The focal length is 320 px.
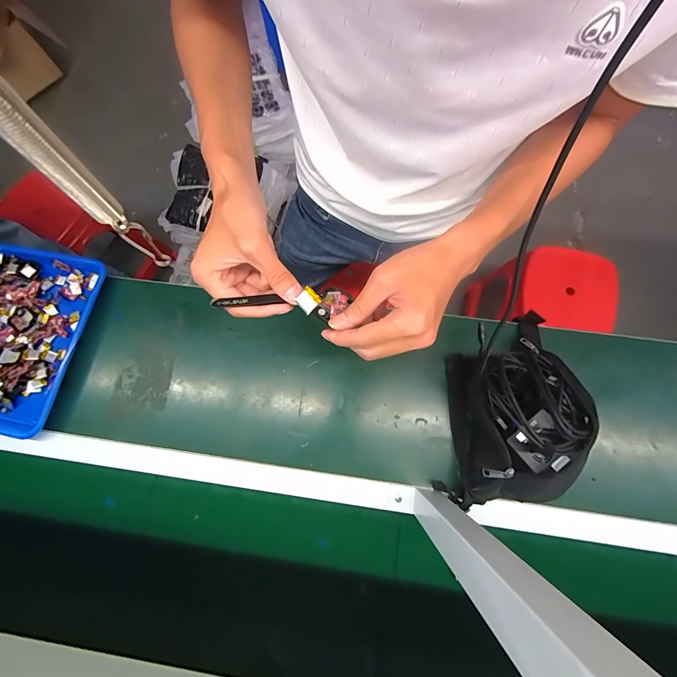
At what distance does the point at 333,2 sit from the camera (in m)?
0.21

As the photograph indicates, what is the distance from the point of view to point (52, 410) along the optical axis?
0.54 m

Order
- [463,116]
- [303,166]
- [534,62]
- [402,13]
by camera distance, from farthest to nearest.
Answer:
[303,166] > [463,116] > [534,62] > [402,13]

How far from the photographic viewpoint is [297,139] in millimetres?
451

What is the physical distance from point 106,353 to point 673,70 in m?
0.79

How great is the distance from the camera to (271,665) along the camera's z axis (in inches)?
27.35

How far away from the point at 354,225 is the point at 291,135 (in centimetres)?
85.7

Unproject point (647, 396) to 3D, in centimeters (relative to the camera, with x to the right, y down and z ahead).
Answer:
(51.8, 9.8, 52.9)

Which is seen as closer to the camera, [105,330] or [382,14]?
[382,14]

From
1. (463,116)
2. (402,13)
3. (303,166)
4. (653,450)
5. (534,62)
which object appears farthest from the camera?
(653,450)

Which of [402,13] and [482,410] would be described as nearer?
[402,13]

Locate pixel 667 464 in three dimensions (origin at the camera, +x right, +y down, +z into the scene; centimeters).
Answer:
(53.5, 20.5, 51.3)

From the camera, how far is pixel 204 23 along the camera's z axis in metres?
0.31

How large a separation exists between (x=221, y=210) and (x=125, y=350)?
0.44 metres

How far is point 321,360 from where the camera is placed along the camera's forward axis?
1.848ft

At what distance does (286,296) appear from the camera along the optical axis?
0.952 ft

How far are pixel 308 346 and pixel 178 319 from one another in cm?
25.3

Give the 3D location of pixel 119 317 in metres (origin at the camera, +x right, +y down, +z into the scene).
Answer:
(-0.410, -0.038, 0.590)

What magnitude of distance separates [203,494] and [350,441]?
258 millimetres

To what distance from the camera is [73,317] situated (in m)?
0.59

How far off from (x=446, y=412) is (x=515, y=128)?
0.41m

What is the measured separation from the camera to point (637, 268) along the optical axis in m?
1.35
